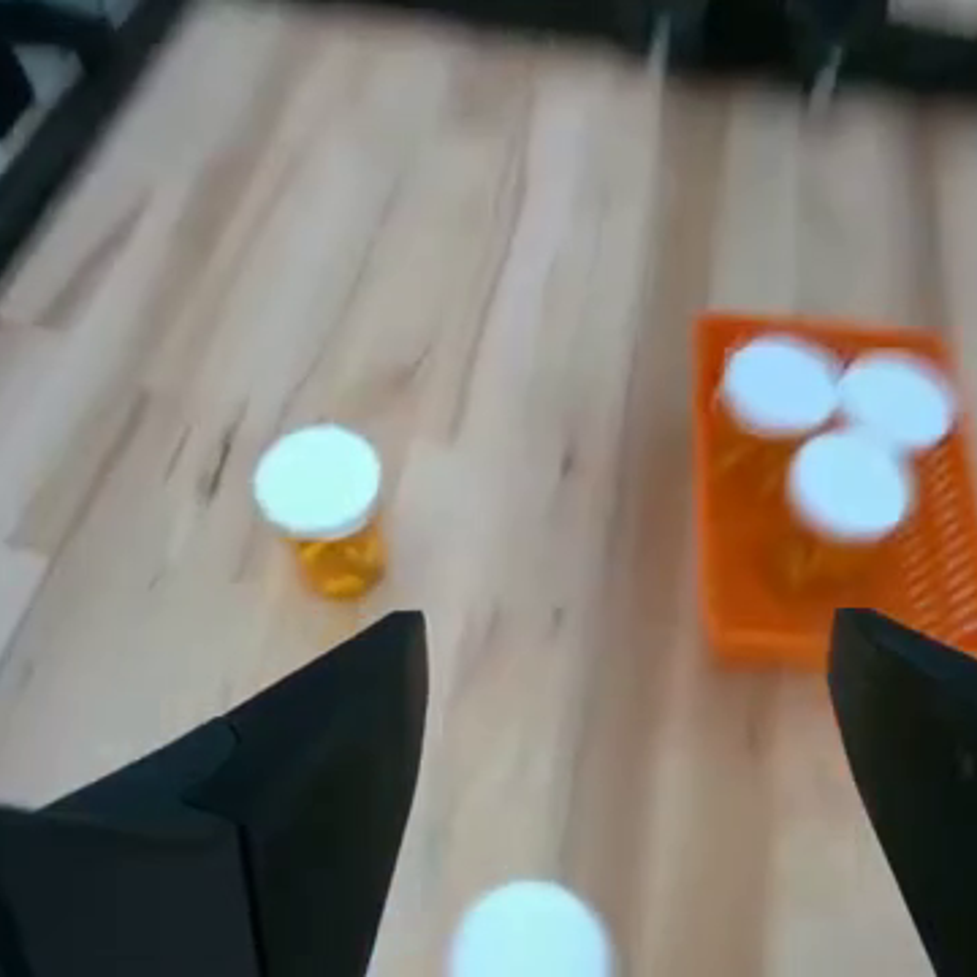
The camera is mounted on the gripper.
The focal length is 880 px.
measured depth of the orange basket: 36.5 cm.
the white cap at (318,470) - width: 4.6 cm.
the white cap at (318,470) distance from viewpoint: 32.1 cm.
